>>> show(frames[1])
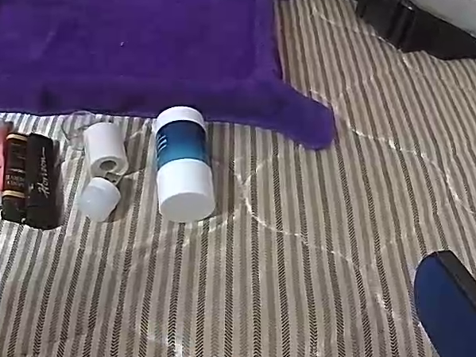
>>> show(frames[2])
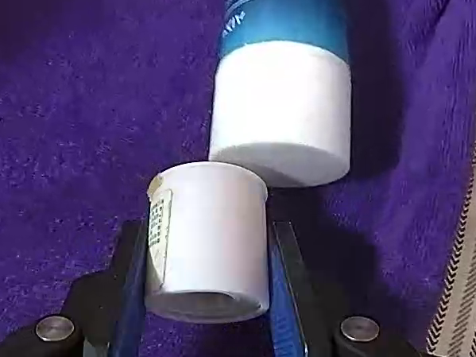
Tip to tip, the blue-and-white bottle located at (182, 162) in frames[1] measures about 0.080 m.
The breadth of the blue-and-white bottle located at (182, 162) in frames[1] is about 0.036 m.
